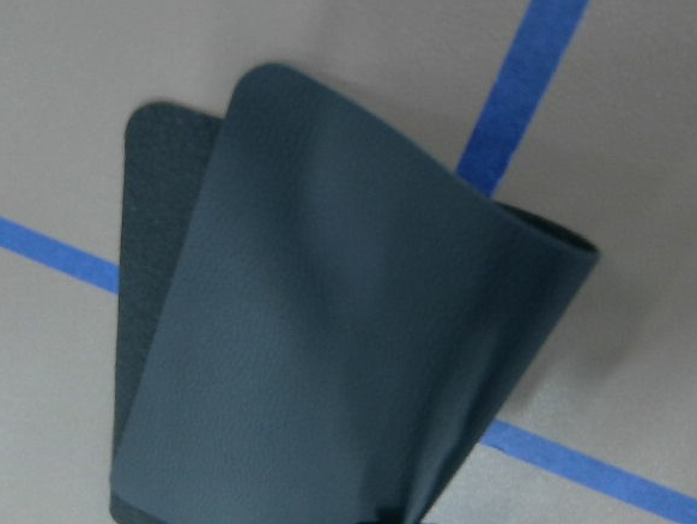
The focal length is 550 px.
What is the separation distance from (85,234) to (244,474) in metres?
0.086

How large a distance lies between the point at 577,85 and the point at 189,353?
121 millimetres

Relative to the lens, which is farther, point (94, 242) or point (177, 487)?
point (177, 487)

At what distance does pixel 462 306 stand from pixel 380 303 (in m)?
0.020

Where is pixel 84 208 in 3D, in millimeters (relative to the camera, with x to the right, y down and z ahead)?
(-73, -15, 152)

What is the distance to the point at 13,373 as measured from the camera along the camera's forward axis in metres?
0.190

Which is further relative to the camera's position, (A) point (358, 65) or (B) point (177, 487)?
(B) point (177, 487)

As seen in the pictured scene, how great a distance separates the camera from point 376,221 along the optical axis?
130 millimetres

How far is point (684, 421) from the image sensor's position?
14.0cm

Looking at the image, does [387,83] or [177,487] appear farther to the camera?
[177,487]

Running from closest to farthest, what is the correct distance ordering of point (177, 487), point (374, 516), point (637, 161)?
point (637, 161) → point (374, 516) → point (177, 487)

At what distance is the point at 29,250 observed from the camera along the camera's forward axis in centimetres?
16.4

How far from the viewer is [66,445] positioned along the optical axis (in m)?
0.200

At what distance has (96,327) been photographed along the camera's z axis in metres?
0.171

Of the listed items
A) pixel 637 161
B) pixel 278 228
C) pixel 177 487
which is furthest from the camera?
pixel 177 487

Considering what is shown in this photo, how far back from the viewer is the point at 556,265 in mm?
125

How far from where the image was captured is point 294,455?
0.162 meters

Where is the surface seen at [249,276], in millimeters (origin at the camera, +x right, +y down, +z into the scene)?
(-26, 4, 144)

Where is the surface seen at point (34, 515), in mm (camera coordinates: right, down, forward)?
(-127, 102, 223)

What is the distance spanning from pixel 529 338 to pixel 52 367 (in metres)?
0.152

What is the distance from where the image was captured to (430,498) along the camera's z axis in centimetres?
15.2

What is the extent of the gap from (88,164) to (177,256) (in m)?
0.033

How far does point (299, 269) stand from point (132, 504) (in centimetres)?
12.1
